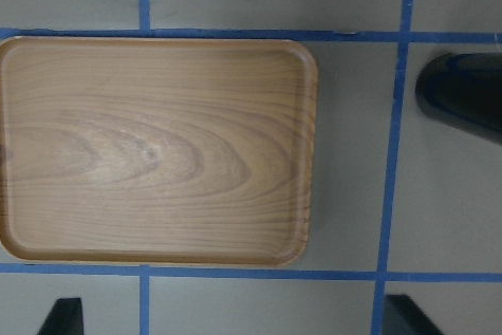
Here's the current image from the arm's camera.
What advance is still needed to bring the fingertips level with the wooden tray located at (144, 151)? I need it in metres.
0.322

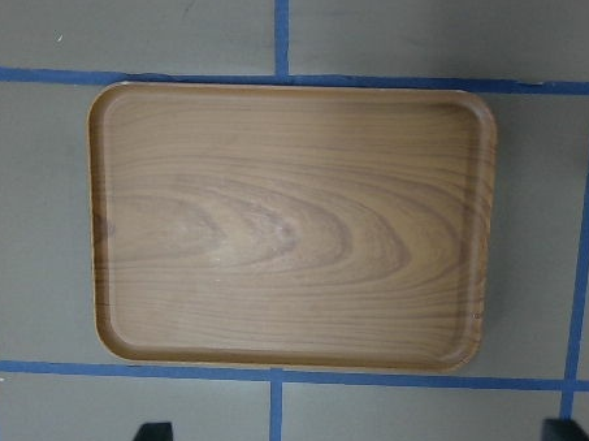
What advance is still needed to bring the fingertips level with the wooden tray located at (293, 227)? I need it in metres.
0.319

